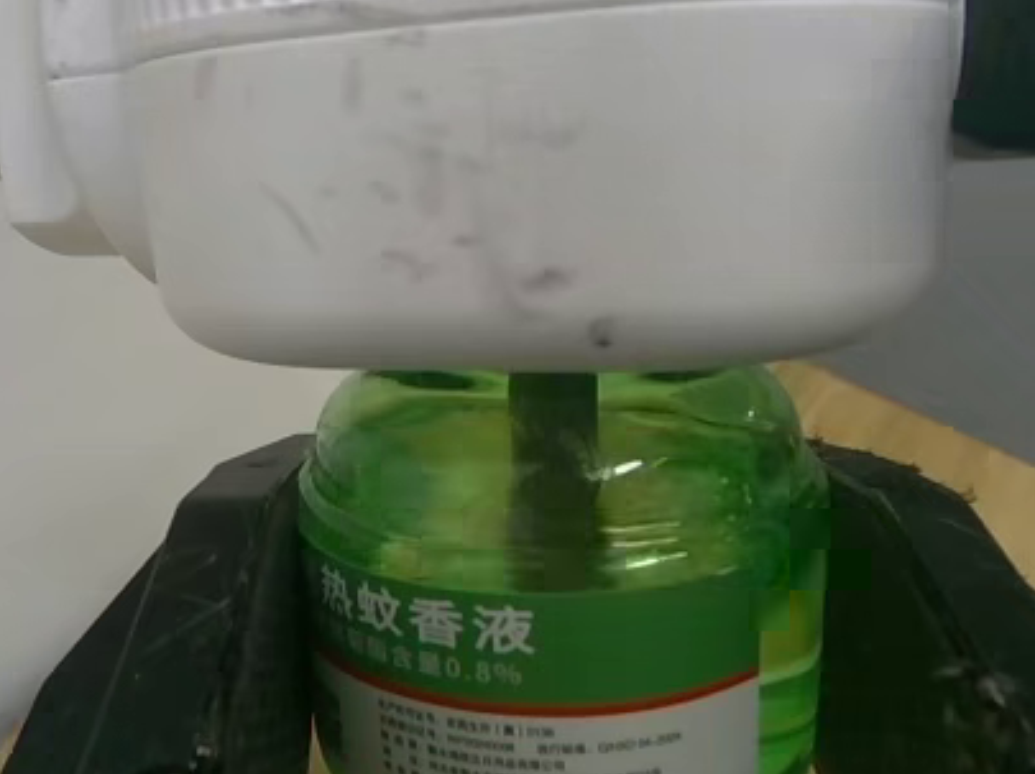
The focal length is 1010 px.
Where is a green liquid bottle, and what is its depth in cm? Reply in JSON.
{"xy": [566, 657], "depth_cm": 6.6}
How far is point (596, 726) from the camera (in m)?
0.067
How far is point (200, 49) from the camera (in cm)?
5.8
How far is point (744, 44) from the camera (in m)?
0.053
